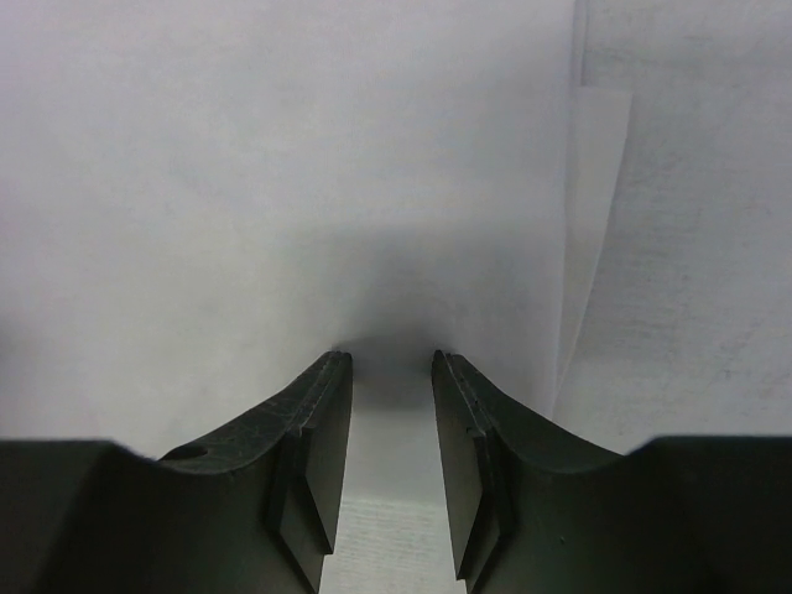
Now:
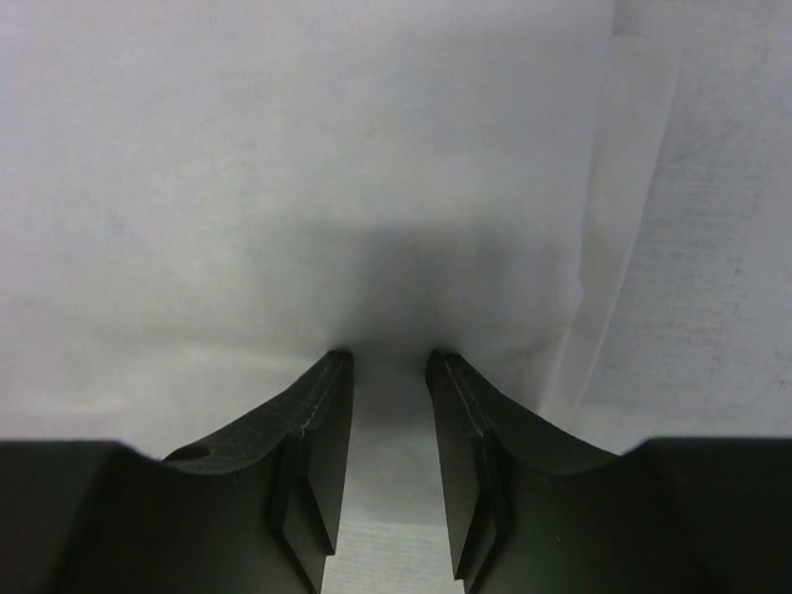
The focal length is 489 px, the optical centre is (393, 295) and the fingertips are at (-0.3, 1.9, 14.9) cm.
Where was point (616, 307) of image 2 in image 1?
[588, 306]
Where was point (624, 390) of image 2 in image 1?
[596, 378]
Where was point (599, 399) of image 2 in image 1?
[576, 385]
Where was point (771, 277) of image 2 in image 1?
[712, 282]
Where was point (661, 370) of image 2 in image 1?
[626, 360]
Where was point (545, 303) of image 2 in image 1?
[529, 302]
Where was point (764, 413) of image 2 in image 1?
[714, 399]
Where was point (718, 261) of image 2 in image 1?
[669, 268]
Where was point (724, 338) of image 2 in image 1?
[677, 333]
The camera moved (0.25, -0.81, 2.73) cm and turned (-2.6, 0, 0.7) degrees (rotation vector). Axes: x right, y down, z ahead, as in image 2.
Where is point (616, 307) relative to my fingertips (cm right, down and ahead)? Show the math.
Same point in image 1: (588, 306)
Lens distortion: small
Without the rotation = (588, 306) rotated by (2.6, 0, -0.7) degrees = (588, 281)
Disparity in x = 588 − 616 = -28 px
Pixels from centre = 588 − 393 = 195 px
Depth = (focal length × move right − pixels from centre × move ahead) ÷ disparity = (489 × 0.25 − 195 × 2.73) ÷ (-28) = (122.25 − 532.35) ÷ (-28) = -410.1 ÷ (-28) = 14.6 cm
Right of the camera = (x − centre x) × depth ÷ focal length = (616 − 393) × 14.6 ÷ 489 = 6.7 cm
Down from the camera = (y − centre y) × depth ÷ focal length = (307 − 295) × 14.6 ÷ 489 = 0.4 cm
From the fingertips = (right, down, depth) − fingertips = (6.7, 0.4, 14.6) − (-0.3, 1.9, 14.9) = (7.0, -1.5, -0.3) cm
Between the fingers? no
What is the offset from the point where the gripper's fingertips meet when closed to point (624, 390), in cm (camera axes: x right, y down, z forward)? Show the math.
Same point in image 1: (596, 378)
Lens distortion: small
Without the rotation = (596, 378) rotated by (2.6, 0, -0.7) degrees = (596, 353)
Disparity in y = 353 − 390 = -37 px
Pixels from centre = 353 − 295 = 58 px
Depth = (focal length × move down − pixels from centre × move ahead) ÷ disparity = (489 × (-0.81) − 58 × 2.73) ÷ (-37) = (-396.09 − 158.34) ÷ (-37) = -554.43 ÷ (-37) = 15.0 cm
Right of the camera = (x − centre x) × depth ÷ focal length = (624 − 393) × 15.0 ÷ 489 = 7.1 cm
Down from the camera = (y − centre y) × depth ÷ focal length = (390 − 295) × 15.0 ÷ 489 = 2.9 cm
From the fingertips = (right, down, depth) − fingertips = (7.1, 2.9, 15.0) − (-0.3, 1.9, 14.9) = (7.4, 1.0, 0.1) cm
Between the fingers? no
